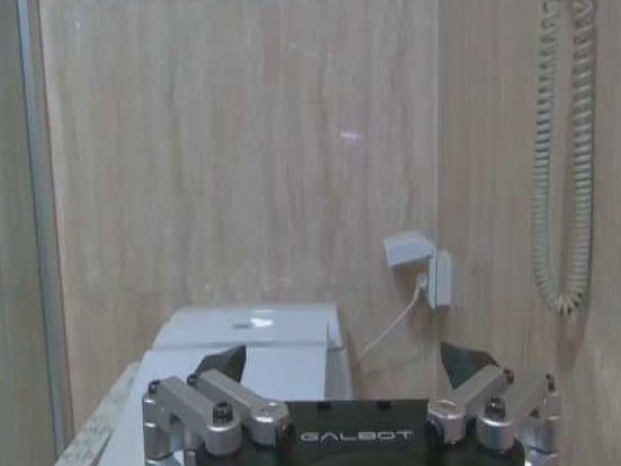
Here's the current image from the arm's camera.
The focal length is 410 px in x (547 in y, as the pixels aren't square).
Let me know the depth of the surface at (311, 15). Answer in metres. I'd say 1.049 m.
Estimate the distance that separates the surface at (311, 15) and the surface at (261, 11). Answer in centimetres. About 13.0 cm, straight-line.
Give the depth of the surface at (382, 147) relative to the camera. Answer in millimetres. Looks like 1066 mm.
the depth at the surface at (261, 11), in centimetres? Depth: 105.4 cm.
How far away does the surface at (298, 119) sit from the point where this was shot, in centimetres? Roughly 107.4 cm.
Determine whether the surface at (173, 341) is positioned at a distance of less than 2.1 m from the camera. yep
